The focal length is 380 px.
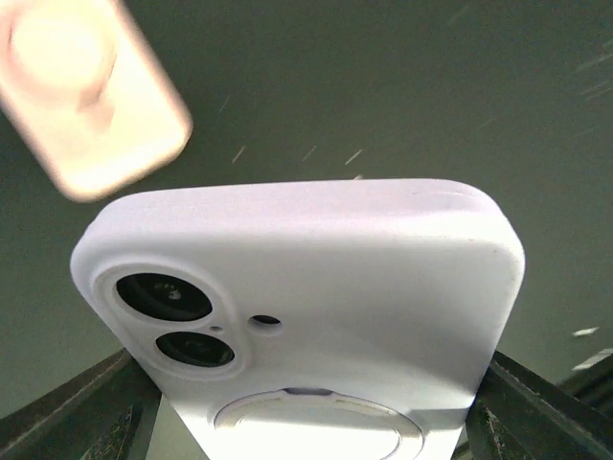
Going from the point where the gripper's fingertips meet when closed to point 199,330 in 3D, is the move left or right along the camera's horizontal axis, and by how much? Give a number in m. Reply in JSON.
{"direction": "left", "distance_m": 0.022}

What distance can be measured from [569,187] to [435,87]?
14.8 centimetres

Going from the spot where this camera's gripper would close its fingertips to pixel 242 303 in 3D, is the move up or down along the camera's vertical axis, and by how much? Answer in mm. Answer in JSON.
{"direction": "up", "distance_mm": 20}

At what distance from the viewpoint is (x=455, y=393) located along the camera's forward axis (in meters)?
0.085

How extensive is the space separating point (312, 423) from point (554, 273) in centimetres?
29.7

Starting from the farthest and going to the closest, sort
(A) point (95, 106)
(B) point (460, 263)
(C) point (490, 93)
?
(C) point (490, 93)
(A) point (95, 106)
(B) point (460, 263)

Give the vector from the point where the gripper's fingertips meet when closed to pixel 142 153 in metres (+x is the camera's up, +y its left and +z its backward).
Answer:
(0.078, 0.095, -0.117)

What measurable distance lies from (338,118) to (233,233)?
0.680 ft

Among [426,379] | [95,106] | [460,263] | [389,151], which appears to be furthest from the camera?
[389,151]

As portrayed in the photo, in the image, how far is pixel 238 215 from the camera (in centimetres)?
6.2

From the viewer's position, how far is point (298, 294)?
67mm

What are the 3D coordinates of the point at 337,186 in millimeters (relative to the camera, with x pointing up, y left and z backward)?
(8, -5, -66)

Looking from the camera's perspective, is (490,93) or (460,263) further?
(490,93)

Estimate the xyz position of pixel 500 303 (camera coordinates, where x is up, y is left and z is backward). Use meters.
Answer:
(-0.012, -0.034, -0.066)

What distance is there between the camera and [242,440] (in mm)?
104

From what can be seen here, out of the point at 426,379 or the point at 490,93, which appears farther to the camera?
the point at 490,93

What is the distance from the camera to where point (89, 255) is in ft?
0.210

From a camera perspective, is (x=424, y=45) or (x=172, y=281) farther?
(x=424, y=45)

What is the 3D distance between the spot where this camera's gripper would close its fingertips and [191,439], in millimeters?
187

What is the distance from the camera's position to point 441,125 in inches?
10.73

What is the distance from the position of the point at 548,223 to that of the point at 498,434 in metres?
0.275

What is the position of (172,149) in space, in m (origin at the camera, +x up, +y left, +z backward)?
(0.048, 0.079, -0.220)

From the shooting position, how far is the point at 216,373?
85mm

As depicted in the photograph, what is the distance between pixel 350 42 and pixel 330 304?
0.230 metres

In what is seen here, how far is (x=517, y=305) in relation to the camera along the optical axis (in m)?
0.302

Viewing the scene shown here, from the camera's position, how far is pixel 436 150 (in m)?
0.273

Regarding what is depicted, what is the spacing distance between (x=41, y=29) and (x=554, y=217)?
0.370 metres
